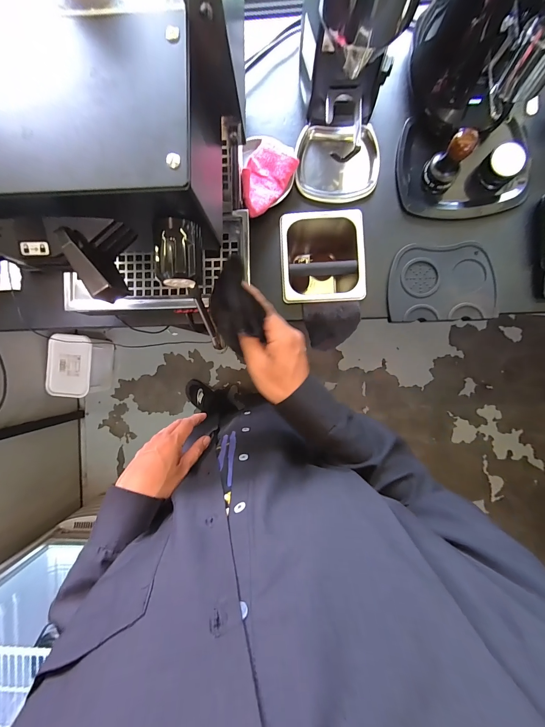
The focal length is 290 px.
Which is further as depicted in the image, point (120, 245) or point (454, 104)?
point (454, 104)

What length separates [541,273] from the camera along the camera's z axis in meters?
0.530

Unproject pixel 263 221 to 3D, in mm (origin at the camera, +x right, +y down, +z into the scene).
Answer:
(-17, -286, 581)

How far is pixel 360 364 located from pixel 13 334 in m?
1.436

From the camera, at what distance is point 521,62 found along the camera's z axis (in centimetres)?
37.9

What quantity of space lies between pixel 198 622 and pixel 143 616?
44 millimetres

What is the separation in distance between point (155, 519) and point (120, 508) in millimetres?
45

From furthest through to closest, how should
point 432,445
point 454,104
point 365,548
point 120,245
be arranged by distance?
point 432,445
point 454,104
point 120,245
point 365,548

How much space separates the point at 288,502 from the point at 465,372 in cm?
151.5

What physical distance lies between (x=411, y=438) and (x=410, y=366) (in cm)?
37.5

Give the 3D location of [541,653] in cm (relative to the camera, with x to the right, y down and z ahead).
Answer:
(15.0, 16.1, 16.1)

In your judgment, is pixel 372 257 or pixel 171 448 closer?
pixel 171 448

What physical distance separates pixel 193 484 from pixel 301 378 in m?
0.188

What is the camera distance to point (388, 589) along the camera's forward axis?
0.188 m

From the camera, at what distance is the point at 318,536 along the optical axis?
0.221 metres

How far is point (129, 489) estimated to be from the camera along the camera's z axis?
36.3 centimetres

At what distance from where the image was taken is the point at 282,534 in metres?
0.228

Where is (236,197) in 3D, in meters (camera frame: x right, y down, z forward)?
(-0.061, -0.281, 0.489)

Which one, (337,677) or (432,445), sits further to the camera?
(432,445)

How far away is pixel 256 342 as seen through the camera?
0.345m

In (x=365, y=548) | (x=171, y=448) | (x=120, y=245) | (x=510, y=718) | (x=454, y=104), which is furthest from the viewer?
(x=454, y=104)

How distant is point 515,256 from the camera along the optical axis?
0.548m

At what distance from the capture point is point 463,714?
5.41 inches
